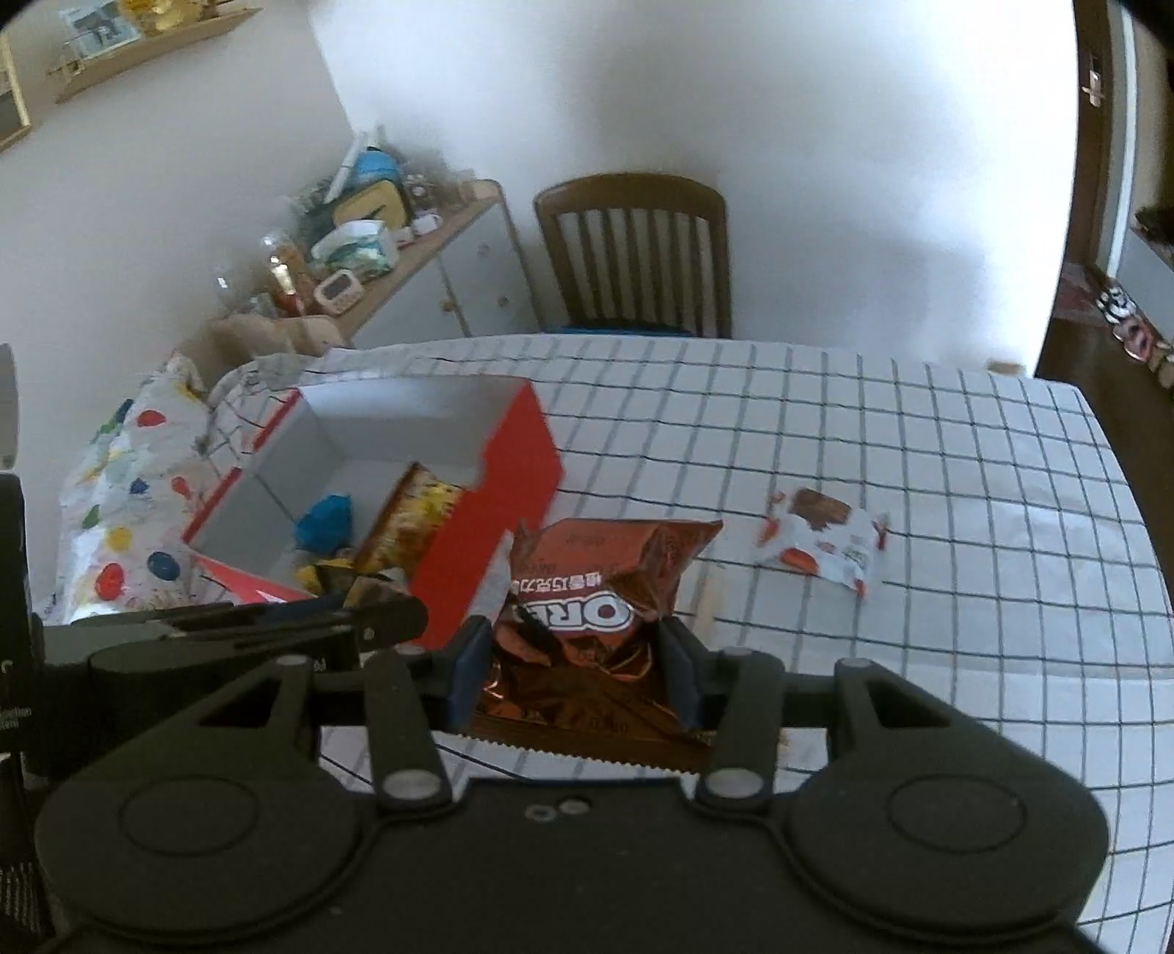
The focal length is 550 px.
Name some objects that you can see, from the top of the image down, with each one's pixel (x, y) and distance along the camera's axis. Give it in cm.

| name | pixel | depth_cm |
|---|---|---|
| wooden chair | [627, 251] | 110.1 |
| white cabinet | [489, 287] | 109.6 |
| white digital clock | [342, 290] | 79.1 |
| white cabinet | [422, 310] | 91.0 |
| red and white box | [491, 437] | 36.2 |
| colorful polka dot cushion | [127, 505] | 47.5 |
| blue snack wrapper | [326, 528] | 45.0 |
| white snack packet | [804, 530] | 34.6 |

